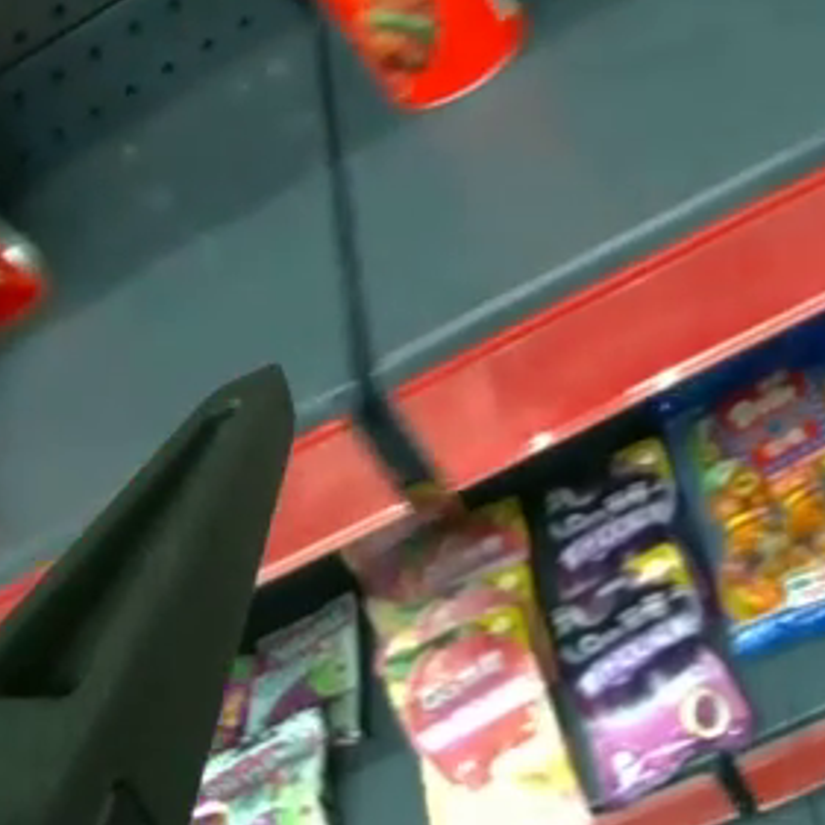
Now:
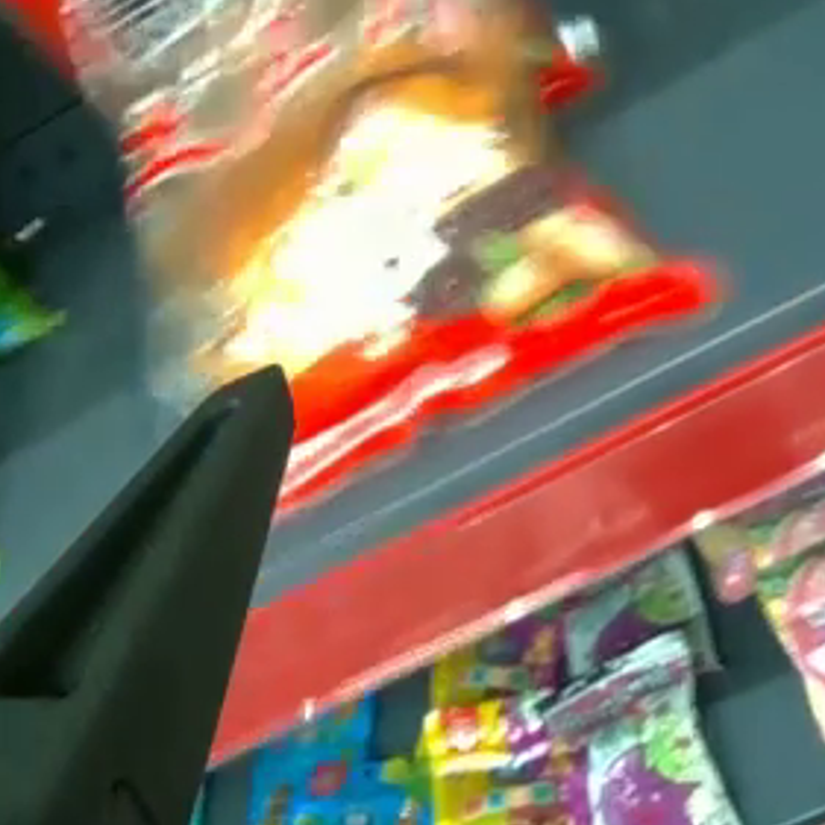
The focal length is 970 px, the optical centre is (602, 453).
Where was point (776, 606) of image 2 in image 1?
[398, 688]
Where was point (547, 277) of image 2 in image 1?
out of view
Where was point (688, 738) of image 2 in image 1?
[310, 807]
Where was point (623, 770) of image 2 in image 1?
out of view
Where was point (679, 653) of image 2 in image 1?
[314, 728]
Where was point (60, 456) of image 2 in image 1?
out of view
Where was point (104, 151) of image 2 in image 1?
out of view
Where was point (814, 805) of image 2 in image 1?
out of view
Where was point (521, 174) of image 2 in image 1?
out of view
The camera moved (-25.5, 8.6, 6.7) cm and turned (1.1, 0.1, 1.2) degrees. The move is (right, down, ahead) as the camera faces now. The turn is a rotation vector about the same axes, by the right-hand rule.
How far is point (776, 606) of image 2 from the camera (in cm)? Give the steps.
Same point in image 1: (398, 688)
Lens distortion: small
With the camera's turn undone = (398, 688) rotated by (-1.1, -0.1, -1.2) degrees = (400, 712)
Parallax in x = 400 - 776 = -376 px
Pixels from centre = 400 - 602 = -202 px
Depth = (focal length * move right - pixels from centre * move ahead) / parallax = (970 * (-25.5) - (-202) * 6.7) / (-376) = (-24735 - (-1353.4)) / (-376) = -23381.6 / (-376) = 62.2 cm
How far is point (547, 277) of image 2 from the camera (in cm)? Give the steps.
Same point in image 1: out of view, so can't triangulate
Estimated depth: about 27.1 cm
